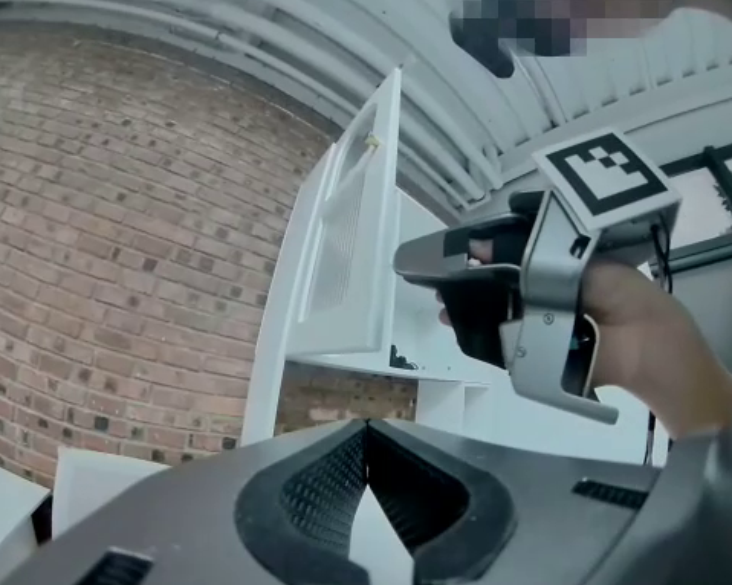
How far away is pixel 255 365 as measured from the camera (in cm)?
57.6

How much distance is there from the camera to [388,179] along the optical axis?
10.95 inches

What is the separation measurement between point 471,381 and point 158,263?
1.190 meters

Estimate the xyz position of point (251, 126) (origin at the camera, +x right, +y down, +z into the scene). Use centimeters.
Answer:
(-49.6, -73.7, 83.4)

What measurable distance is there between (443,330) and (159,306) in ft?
3.365

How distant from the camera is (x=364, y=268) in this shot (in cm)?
26.5

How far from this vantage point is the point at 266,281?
0.754 metres

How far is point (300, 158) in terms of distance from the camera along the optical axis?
96.3 centimetres

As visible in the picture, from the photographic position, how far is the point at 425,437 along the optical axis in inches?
3.14

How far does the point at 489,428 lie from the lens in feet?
2.913

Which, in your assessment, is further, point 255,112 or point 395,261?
point 255,112

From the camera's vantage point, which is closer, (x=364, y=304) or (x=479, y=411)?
(x=364, y=304)

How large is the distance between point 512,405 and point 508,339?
139.7 centimetres

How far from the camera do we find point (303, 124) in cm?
102.5

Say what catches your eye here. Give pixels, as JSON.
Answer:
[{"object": "door", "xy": [353, 245]}]

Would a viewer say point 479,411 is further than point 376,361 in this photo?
Yes

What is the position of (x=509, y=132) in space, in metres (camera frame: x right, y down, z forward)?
(1.067, -1.218, 1.384)

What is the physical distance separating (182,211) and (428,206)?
58.05 inches
